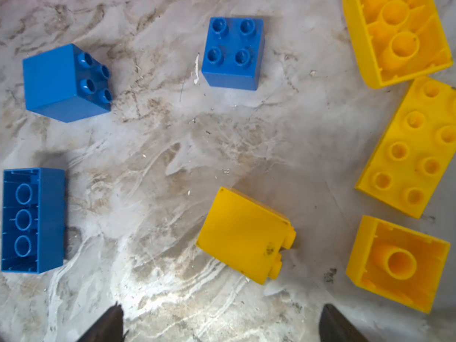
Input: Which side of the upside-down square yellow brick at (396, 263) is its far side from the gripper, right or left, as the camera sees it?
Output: right
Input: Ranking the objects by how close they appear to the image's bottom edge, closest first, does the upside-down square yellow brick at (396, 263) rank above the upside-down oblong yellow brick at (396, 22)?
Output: yes
